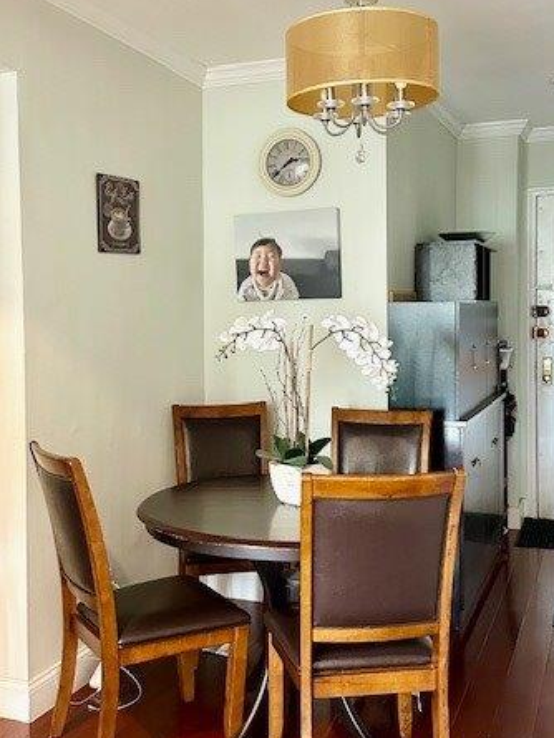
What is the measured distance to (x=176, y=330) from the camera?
383cm

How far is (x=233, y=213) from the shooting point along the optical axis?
157 inches

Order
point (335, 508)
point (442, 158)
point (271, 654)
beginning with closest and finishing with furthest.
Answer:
point (335, 508), point (271, 654), point (442, 158)

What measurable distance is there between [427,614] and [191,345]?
1963 millimetres

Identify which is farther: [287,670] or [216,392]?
[216,392]

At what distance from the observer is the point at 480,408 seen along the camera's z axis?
4.15 metres

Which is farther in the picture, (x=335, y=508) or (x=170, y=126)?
(x=170, y=126)

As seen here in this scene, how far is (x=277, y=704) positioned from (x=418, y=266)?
226cm

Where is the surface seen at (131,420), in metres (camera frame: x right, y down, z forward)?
(-0.58, 0.20, 3.50)

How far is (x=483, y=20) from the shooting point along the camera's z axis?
10.8 ft

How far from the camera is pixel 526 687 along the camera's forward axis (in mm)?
3169

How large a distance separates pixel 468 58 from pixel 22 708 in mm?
3146

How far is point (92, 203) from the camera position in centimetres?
322

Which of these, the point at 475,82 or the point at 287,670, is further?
the point at 475,82

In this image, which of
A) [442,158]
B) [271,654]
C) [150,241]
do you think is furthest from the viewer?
[442,158]

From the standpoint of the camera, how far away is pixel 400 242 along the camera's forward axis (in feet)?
13.1

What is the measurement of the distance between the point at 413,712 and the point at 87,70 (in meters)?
2.56

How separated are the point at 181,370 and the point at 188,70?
1335 millimetres

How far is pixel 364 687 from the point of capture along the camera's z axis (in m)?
2.32

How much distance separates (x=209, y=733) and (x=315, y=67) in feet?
6.81

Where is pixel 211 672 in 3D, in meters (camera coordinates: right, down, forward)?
(-0.25, 1.14, 3.32)

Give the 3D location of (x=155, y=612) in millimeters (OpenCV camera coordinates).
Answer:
(-368, 734, 2654)

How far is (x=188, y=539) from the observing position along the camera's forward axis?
258 cm
